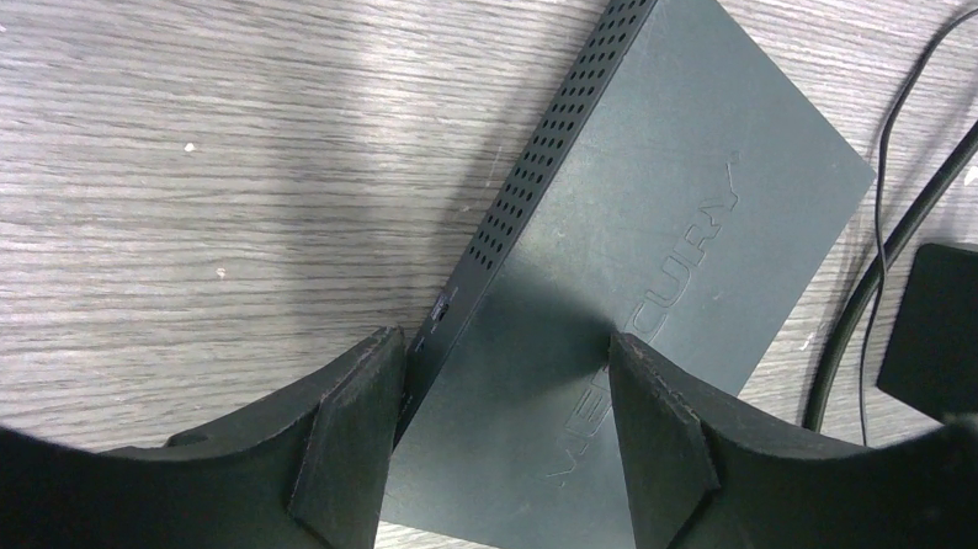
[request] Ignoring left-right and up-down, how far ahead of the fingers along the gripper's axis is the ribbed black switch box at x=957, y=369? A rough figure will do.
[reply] Roughly 1 inch ahead of the tips.
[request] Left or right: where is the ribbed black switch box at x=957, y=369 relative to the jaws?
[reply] Looks like right.
